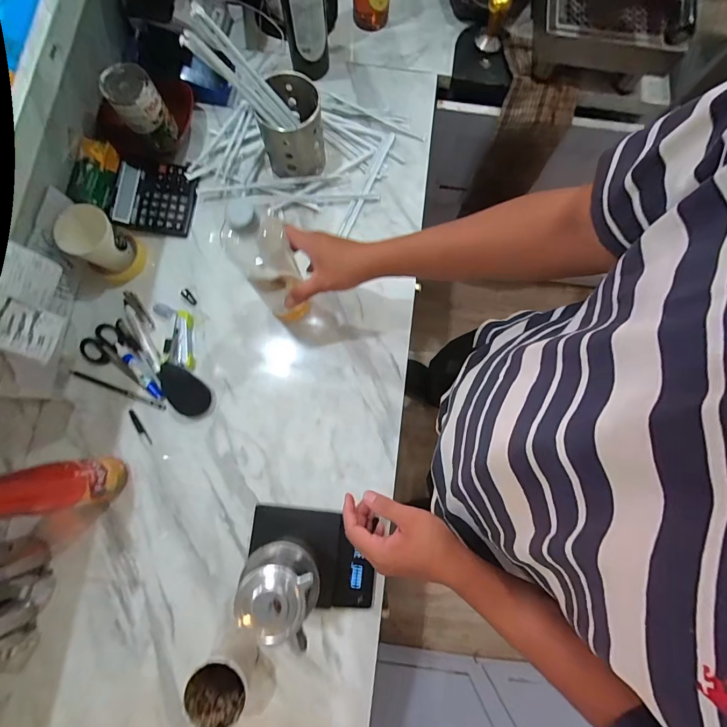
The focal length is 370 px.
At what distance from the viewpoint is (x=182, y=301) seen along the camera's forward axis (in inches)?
24.25

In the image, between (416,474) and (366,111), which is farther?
(416,474)

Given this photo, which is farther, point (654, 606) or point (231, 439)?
point (231, 439)

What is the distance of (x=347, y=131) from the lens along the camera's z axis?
2.230ft

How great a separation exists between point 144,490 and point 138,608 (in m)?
0.16

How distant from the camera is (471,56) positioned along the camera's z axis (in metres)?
0.72

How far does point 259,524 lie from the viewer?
1.762ft

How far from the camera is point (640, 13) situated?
0.64m

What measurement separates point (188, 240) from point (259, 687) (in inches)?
27.11

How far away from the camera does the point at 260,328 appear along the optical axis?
0.62 meters

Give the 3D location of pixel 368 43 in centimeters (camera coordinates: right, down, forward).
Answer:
(1.0, -62.6, 73.0)

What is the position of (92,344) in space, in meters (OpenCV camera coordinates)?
(-0.437, -0.031, 0.602)

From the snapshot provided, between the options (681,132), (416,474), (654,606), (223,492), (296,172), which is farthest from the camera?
(416,474)

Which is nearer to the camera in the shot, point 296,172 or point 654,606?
point 654,606

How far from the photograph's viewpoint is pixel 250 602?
39.6 centimetres

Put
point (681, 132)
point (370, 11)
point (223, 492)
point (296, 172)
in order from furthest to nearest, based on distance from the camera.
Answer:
point (370, 11) > point (296, 172) > point (223, 492) > point (681, 132)

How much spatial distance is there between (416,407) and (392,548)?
0.97 m

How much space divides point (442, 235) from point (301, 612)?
17.15 inches

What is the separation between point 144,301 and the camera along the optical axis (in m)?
0.61

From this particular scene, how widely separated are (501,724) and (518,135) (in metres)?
1.42

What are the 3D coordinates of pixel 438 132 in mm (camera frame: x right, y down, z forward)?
(160, -493, 797)

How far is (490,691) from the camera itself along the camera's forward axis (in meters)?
1.08

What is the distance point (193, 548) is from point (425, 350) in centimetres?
105.3
